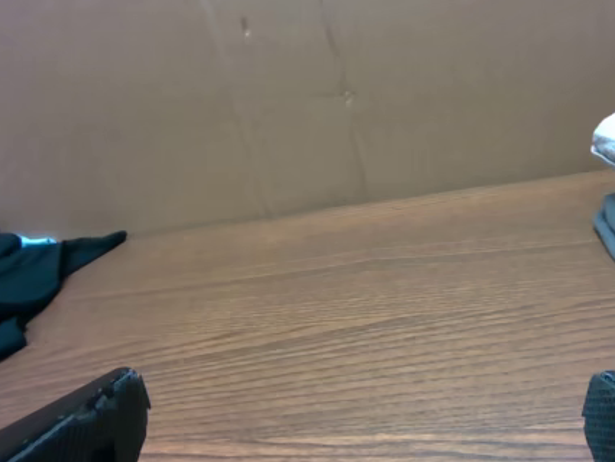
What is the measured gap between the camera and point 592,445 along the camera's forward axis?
8.7cm

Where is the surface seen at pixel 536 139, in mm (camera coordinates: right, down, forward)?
(296, -118, 573)

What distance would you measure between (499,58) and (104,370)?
54.1cm

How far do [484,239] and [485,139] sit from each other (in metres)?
0.172

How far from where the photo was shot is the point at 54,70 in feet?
2.145

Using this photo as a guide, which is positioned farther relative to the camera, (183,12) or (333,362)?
(183,12)

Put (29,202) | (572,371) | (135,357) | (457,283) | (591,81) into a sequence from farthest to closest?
(29,202) > (591,81) > (135,357) > (457,283) > (572,371)

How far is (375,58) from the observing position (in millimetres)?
568

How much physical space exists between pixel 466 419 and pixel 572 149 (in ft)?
1.408

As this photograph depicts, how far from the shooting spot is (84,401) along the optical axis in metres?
0.081

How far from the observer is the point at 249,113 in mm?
631

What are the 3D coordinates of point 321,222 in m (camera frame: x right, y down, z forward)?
(0.022, -0.012, 0.629)

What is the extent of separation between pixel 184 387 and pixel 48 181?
48.7 centimetres

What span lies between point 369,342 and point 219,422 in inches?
5.10

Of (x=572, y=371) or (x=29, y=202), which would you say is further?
(x=29, y=202)

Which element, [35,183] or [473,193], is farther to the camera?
[35,183]

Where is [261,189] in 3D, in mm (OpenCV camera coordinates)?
(-63, -60, 682)

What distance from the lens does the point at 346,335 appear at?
0.404 m

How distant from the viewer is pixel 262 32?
1.896ft

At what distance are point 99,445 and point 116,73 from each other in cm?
63.9

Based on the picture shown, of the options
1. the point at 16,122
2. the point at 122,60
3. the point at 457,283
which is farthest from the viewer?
the point at 16,122

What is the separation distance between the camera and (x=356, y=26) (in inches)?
21.84

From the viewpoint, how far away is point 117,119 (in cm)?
67.1
